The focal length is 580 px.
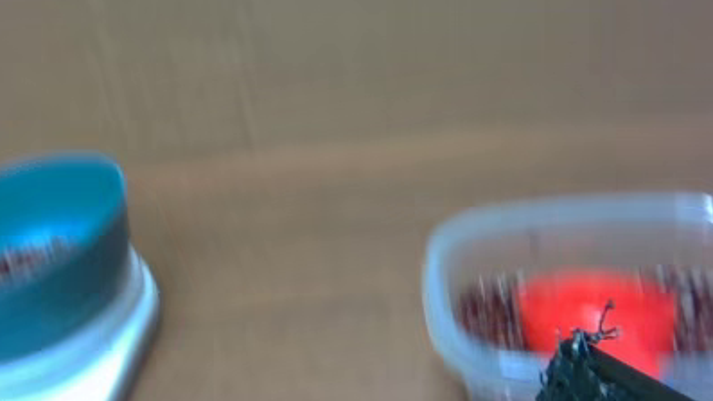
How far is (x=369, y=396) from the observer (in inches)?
13.04

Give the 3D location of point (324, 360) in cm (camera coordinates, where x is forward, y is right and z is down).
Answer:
(35.6, -2.1, 9.5)

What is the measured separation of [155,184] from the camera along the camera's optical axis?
583 mm

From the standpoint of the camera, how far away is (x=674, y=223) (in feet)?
1.068

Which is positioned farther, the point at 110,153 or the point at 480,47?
the point at 110,153

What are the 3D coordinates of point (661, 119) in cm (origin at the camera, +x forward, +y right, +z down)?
(57.3, 27.5, -7.5)

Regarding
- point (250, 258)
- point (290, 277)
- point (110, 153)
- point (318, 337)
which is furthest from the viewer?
point (110, 153)

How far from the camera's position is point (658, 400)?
7.9 centimetres

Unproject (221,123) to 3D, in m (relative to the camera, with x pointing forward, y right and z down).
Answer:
(0.625, -0.149, -0.085)

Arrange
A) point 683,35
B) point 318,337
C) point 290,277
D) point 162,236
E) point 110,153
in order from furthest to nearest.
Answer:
point 110,153 → point 683,35 → point 162,236 → point 290,277 → point 318,337

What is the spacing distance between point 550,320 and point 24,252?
1.131 ft

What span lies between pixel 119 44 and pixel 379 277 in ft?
1.257

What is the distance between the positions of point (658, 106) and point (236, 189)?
1.344 ft

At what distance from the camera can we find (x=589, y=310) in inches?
12.00

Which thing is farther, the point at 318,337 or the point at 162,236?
the point at 162,236

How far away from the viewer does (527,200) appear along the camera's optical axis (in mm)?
482

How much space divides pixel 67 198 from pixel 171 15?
0.246 meters

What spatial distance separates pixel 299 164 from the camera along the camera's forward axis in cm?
58.1

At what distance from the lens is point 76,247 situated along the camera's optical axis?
11.86 inches

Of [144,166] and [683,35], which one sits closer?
[683,35]

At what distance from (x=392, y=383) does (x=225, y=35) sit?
391mm

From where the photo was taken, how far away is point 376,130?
2.042ft

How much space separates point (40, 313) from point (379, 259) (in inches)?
9.12
